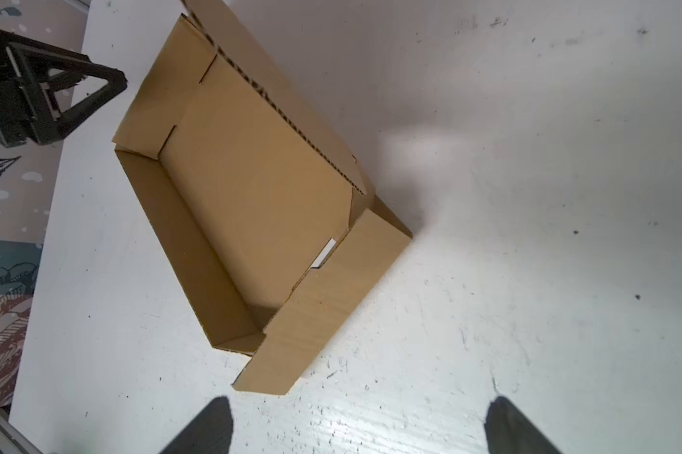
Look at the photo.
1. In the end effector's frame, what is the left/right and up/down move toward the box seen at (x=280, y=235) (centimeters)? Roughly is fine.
It's 7 cm left and 5 cm down.
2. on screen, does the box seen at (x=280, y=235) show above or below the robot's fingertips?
In the 2D image, the box seen at (x=280, y=235) is above the robot's fingertips.
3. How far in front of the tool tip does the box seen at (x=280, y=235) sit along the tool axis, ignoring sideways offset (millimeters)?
Close to 202 mm.
